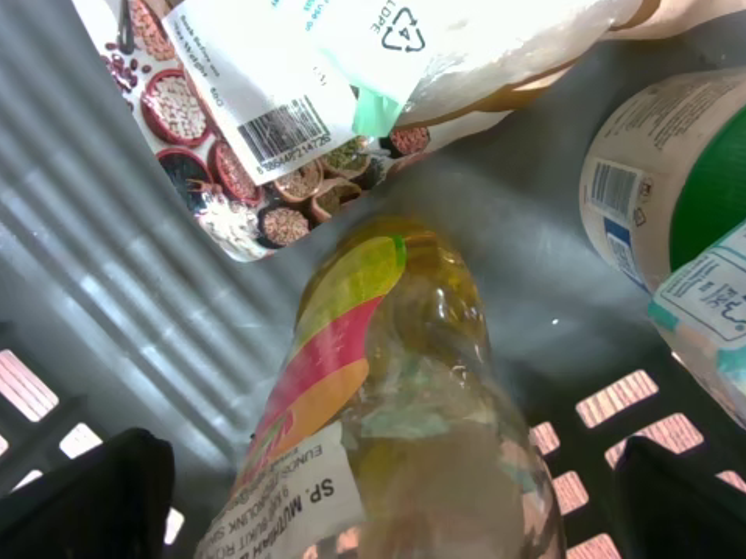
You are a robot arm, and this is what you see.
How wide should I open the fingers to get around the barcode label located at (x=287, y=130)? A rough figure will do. ~1 centimetre
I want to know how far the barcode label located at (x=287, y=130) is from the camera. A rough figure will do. ~14 centimetres
